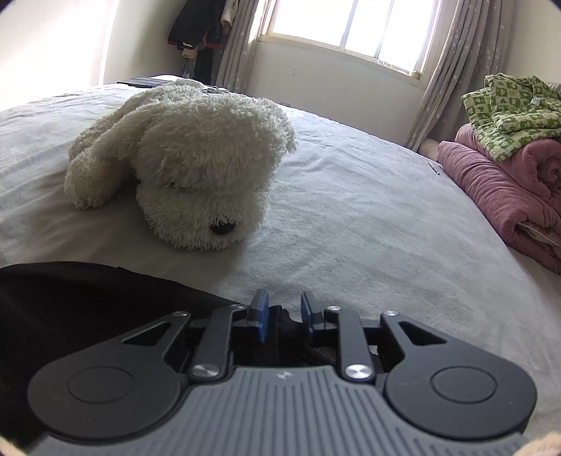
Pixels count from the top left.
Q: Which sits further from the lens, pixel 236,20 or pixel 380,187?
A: pixel 236,20
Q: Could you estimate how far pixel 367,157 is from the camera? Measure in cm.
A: approx. 61.4 cm
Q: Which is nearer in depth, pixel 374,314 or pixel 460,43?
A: pixel 374,314
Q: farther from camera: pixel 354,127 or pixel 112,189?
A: pixel 354,127
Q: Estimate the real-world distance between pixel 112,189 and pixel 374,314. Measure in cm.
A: approx. 25.2 cm
